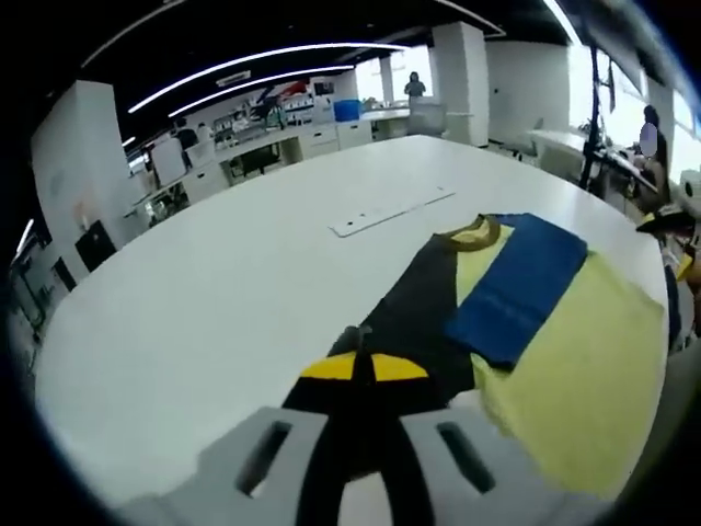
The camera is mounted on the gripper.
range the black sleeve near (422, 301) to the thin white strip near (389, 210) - 22.7 centimetres
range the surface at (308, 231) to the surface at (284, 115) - 565.6 centimetres
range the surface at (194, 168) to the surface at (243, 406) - 223.2 centimetres
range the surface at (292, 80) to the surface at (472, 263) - 667.5 centimetres
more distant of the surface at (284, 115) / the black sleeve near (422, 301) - The surface at (284, 115)
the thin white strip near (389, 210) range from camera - 43.1 centimetres
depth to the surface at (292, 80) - 460.2 centimetres
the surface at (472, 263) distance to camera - 28.8 centimetres
